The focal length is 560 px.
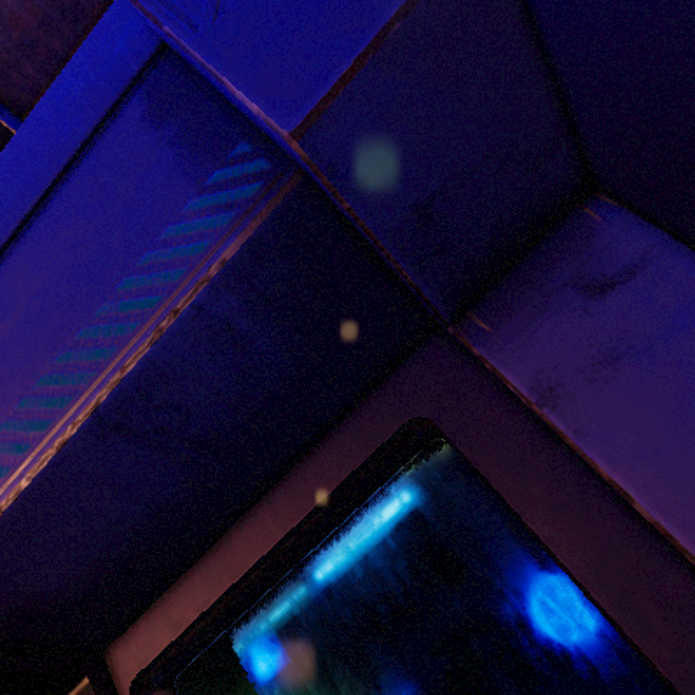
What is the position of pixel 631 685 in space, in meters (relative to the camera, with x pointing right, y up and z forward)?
(0.62, -0.74, 1.14)

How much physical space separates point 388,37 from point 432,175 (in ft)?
0.79

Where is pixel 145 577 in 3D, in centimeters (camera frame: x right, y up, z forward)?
(-57, -66, 149)

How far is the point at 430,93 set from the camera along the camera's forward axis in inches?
40.2

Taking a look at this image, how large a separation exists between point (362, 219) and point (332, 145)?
5.7 inches

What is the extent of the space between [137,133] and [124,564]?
3.62 ft

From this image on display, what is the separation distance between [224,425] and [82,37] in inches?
60.4

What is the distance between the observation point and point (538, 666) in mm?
1224

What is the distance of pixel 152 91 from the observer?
146cm

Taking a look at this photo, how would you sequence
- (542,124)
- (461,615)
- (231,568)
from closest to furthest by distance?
(542,124)
(461,615)
(231,568)

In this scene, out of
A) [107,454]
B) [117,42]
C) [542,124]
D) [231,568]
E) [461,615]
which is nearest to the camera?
[542,124]

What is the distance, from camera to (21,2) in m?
1.95

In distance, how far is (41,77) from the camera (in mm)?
2049

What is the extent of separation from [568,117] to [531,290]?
0.33 meters

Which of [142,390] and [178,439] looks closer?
[142,390]

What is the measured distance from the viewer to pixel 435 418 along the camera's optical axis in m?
1.38

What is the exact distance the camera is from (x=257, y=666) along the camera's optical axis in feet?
5.01

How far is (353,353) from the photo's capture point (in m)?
1.40

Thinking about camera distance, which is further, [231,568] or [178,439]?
[231,568]

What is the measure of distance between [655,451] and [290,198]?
0.84m

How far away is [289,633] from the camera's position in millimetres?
1524

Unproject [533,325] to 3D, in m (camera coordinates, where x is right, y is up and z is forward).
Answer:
(0.40, 0.04, 1.23)

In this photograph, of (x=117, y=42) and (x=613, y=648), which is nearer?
(x=613, y=648)
